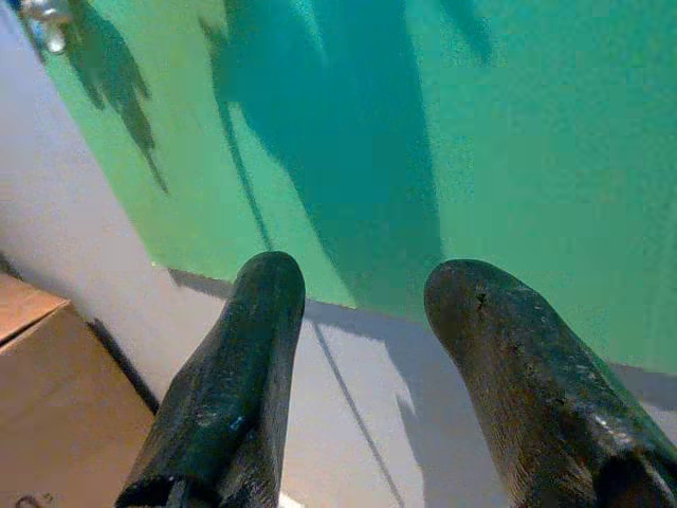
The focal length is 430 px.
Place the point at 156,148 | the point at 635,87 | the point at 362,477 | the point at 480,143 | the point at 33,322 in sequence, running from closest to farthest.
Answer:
the point at 635,87, the point at 480,143, the point at 156,148, the point at 362,477, the point at 33,322

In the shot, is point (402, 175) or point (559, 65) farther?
point (402, 175)

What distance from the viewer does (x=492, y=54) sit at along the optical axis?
0.159m

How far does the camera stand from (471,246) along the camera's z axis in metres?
0.210

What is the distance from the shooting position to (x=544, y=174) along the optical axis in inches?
6.77

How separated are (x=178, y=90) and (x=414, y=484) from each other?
1.357ft

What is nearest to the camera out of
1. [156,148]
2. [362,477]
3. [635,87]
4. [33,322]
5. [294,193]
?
[635,87]

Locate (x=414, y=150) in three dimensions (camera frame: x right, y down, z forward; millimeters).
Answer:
(38, -48, 200)

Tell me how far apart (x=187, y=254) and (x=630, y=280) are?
335 millimetres

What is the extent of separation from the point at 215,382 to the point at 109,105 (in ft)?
1.090

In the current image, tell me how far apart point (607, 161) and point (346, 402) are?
0.318m

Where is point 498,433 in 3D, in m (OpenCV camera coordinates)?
(0.029, 0.032, 0.074)

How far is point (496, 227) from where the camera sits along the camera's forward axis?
197 mm

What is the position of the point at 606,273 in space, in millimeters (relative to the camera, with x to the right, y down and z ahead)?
(117, 9, 179)

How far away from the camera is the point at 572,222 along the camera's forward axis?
176 mm

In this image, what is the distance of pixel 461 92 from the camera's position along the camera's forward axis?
174mm

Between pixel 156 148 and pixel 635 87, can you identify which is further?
pixel 156 148

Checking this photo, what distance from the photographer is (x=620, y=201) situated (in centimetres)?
16.2

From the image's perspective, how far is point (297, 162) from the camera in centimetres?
24.6

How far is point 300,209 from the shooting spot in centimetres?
26.6

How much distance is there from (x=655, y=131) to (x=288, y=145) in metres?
0.171

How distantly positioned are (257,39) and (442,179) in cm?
11.8

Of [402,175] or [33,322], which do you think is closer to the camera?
[402,175]
